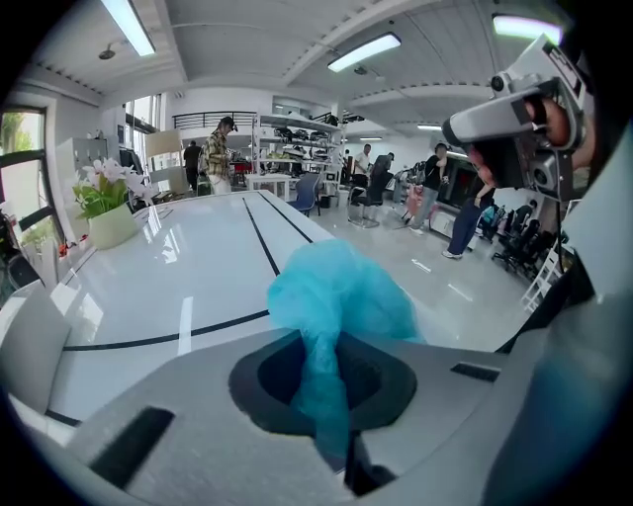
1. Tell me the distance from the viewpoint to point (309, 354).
0.07 m or so.
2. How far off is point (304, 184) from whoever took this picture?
Around 1.85 m.
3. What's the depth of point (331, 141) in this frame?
It's roughly 3.42 m from the lens.
